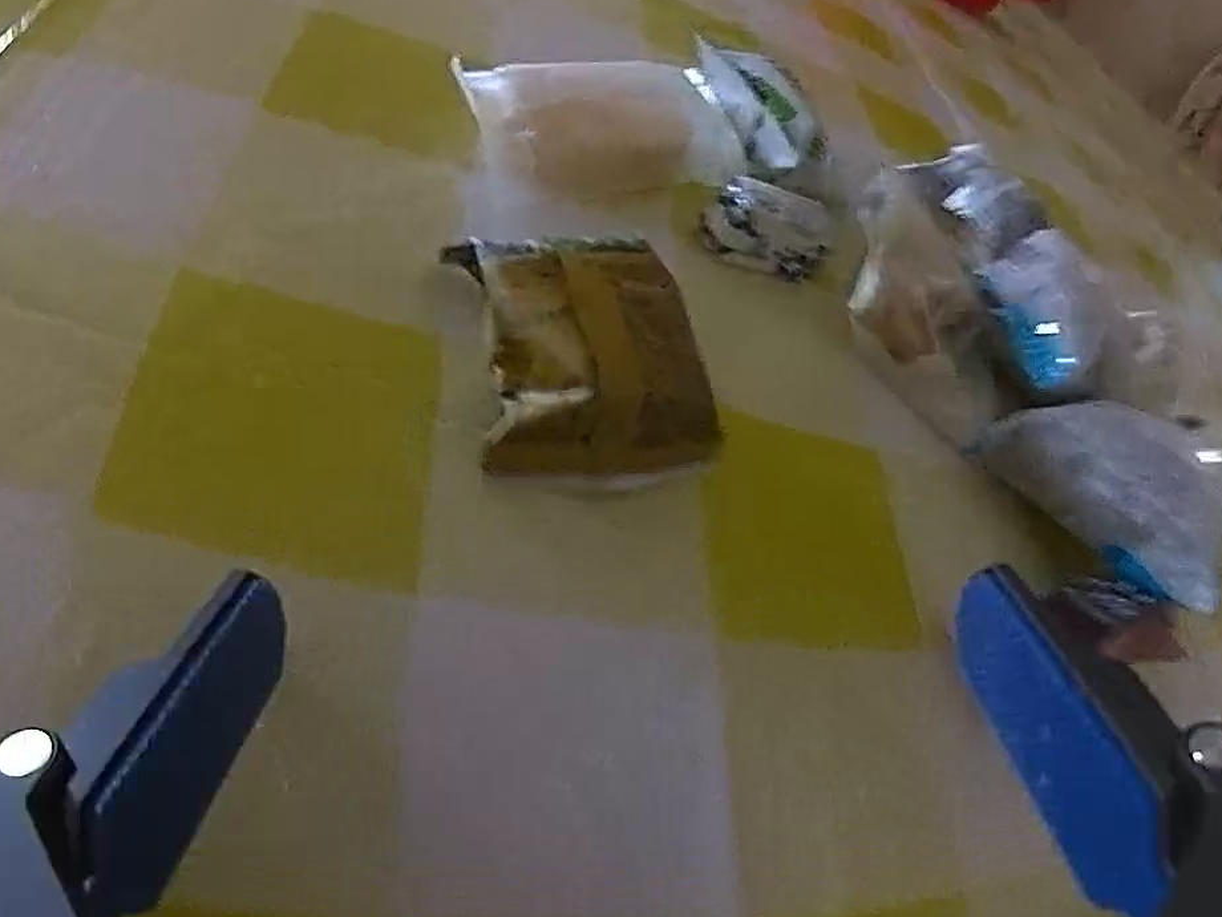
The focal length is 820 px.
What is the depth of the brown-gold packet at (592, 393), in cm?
16.5
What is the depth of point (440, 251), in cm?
17.4
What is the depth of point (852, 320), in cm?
22.1
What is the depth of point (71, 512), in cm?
10.8
